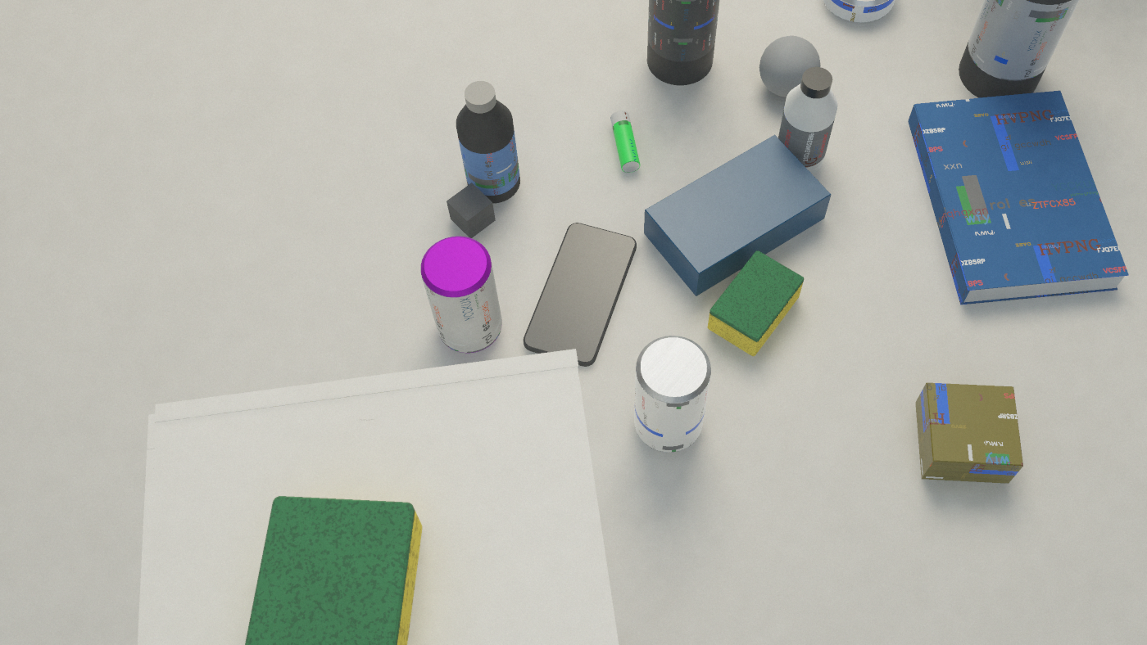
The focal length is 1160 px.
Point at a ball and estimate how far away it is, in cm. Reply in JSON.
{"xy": [786, 63], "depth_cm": 124.8}
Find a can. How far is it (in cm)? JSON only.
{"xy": [671, 393], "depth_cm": 99.9}
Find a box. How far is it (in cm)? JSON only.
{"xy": [735, 214], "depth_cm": 117.5}
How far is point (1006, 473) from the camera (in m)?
1.056
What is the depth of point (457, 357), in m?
1.160
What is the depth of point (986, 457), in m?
1.042
